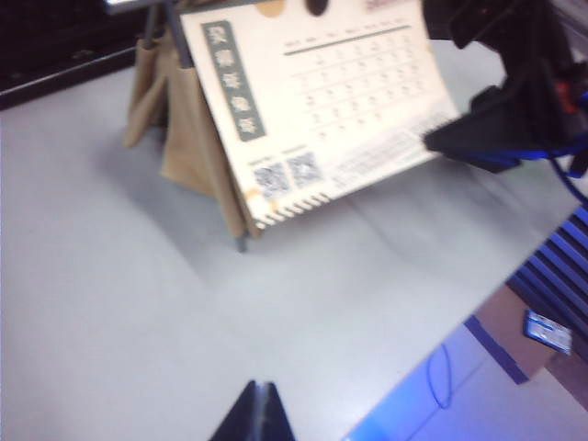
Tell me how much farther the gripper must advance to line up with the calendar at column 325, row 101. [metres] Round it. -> 0.20 m
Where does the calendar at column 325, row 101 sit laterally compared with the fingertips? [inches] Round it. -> Right: 1 in
